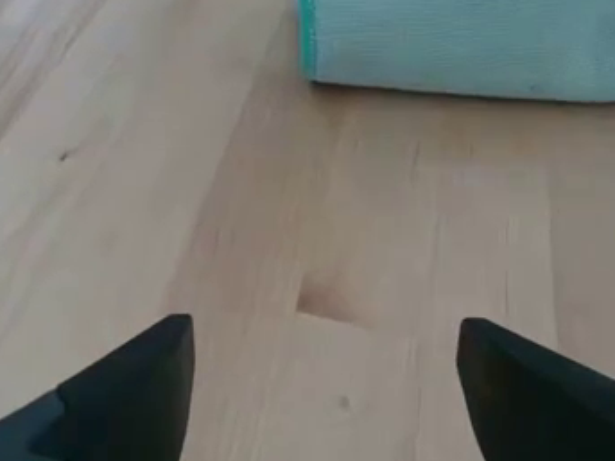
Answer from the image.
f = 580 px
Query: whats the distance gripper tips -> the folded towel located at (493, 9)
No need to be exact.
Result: Roughly 8 in.
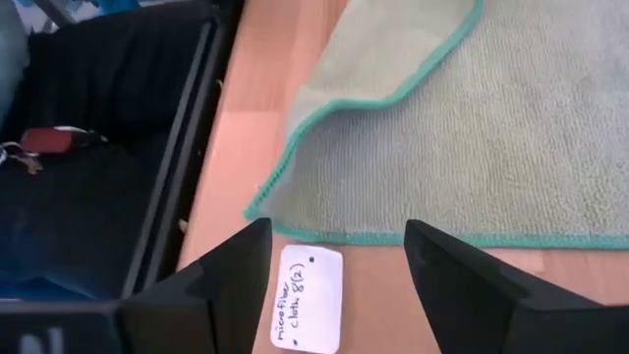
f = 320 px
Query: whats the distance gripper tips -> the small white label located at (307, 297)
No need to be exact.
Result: Roughly 3 in.
